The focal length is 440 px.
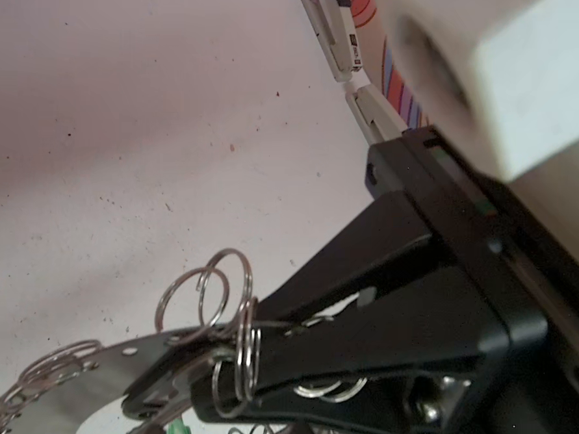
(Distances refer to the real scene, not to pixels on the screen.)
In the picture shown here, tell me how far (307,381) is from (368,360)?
17 millimetres

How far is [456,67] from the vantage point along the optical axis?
6.4 cm

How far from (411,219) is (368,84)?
548 mm

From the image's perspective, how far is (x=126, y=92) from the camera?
41.7cm

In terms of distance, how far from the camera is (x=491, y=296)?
0.366ft

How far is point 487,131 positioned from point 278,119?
0.487 meters

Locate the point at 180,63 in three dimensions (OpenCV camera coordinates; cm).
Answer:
(-12.3, -16.1, 47.2)

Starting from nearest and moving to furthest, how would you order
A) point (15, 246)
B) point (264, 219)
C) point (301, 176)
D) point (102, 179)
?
point (15, 246), point (102, 179), point (264, 219), point (301, 176)

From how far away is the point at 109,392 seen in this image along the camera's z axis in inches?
4.89

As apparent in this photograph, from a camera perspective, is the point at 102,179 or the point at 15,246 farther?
the point at 102,179

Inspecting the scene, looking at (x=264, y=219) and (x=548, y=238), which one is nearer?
(x=548, y=238)

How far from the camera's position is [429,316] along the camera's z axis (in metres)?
0.112

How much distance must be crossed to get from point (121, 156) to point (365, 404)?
13.02 inches

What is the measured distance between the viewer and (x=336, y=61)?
2.112 ft

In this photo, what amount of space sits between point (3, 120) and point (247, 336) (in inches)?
13.03

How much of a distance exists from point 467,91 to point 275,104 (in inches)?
19.57

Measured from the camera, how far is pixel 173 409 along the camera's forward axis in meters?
0.126

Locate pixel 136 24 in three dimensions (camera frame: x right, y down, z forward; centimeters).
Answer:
(-16.8, -19.6, 45.0)

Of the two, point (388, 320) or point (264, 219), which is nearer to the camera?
point (388, 320)

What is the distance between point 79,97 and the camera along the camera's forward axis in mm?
383

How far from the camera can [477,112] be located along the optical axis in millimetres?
67

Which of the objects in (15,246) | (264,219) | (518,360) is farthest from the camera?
(264,219)

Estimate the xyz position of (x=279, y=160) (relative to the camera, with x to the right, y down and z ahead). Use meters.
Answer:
(-0.016, -0.064, 0.521)
